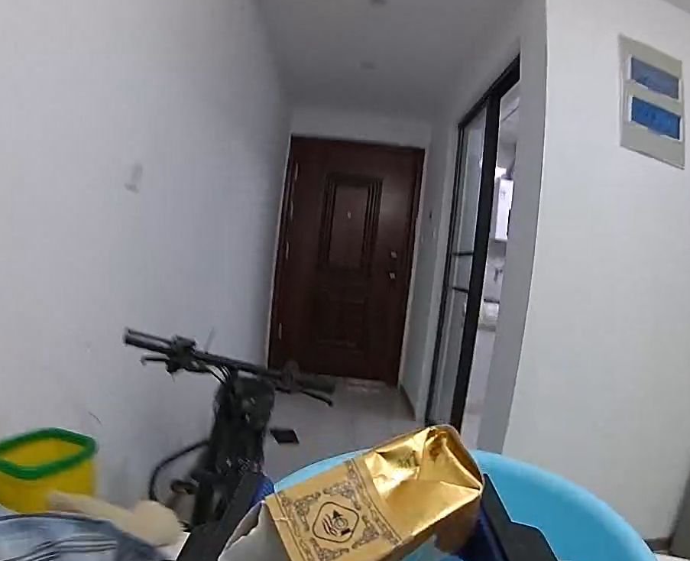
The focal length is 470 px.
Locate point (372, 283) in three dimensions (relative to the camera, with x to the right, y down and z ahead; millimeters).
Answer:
(246, 23, 4225)

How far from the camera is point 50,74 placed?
29.85 inches

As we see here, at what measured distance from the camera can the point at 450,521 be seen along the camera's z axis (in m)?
0.07

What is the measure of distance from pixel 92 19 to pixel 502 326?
5.427 feet

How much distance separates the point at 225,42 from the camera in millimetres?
1844

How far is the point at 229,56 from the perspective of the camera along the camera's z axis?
1963 mm

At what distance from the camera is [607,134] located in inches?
58.31

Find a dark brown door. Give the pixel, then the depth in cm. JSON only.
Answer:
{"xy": [344, 259], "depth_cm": 422.3}

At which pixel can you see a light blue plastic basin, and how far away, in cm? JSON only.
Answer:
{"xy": [596, 534], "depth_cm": 28.9}

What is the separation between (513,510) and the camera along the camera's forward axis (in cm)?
35.0

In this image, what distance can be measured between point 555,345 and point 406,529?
1.62m

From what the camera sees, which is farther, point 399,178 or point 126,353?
point 399,178

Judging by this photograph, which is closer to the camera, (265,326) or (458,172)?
(458,172)

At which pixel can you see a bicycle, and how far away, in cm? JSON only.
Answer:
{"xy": [234, 412], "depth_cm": 96.5}

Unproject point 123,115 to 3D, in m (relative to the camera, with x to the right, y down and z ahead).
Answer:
(-0.593, -0.469, 1.121)

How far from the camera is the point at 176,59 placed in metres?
1.40

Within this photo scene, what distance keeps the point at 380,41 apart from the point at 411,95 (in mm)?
939

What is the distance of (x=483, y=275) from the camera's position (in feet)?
8.23

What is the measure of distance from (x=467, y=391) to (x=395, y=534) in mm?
2652

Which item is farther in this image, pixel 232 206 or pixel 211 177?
pixel 232 206
